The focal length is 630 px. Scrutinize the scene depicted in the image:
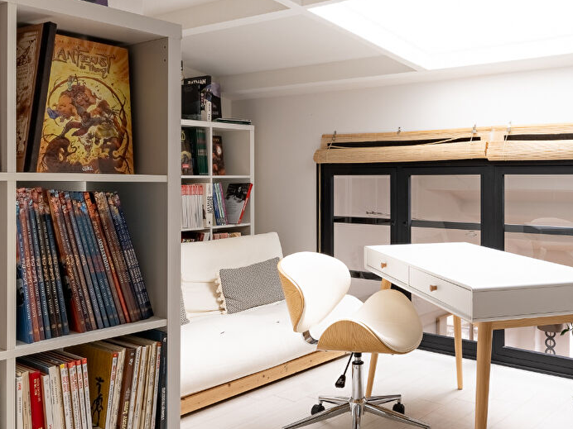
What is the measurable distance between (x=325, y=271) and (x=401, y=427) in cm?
88

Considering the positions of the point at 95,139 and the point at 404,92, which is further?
the point at 404,92

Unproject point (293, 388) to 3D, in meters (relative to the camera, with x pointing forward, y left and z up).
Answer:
(3.85, -0.07, -1.02)

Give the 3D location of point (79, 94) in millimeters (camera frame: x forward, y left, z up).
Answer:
(1630, 481, 294)

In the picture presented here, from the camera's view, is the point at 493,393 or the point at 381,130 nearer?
the point at 493,393

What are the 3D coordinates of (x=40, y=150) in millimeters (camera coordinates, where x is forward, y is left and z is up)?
(1545, 534, 148)

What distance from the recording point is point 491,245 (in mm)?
4060

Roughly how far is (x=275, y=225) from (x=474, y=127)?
1.99m

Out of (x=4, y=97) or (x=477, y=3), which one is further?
(x=477, y=3)

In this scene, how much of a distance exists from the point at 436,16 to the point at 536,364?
2267 millimetres

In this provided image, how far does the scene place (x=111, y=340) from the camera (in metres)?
1.75

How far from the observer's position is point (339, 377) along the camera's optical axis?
152 inches

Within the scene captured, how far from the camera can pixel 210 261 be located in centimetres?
467

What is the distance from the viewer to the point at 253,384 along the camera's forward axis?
3.79 meters

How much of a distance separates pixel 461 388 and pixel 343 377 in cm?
75

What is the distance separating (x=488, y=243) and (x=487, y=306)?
2.04m

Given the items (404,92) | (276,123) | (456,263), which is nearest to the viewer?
(456,263)

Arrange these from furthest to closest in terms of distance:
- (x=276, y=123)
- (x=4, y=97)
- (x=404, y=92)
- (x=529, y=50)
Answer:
(x=276, y=123) → (x=404, y=92) → (x=529, y=50) → (x=4, y=97)

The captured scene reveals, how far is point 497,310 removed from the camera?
2.16 metres

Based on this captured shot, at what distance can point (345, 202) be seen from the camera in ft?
16.2

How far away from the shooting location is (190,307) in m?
4.47

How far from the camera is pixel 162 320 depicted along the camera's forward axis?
1717mm

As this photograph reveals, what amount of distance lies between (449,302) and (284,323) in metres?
2.04
